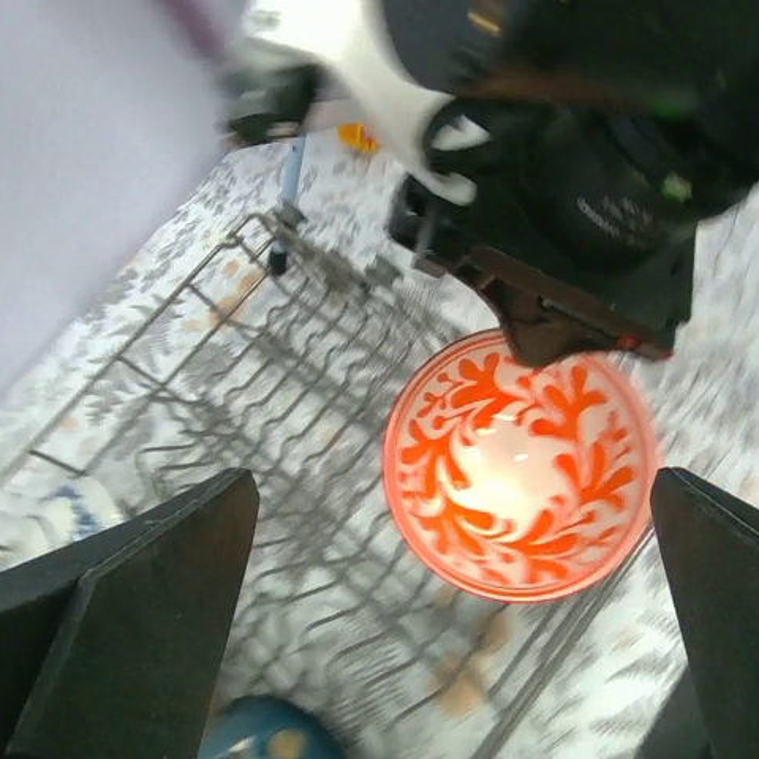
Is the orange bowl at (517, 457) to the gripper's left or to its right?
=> Right
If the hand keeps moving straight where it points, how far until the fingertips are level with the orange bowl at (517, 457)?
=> 102 millimeters
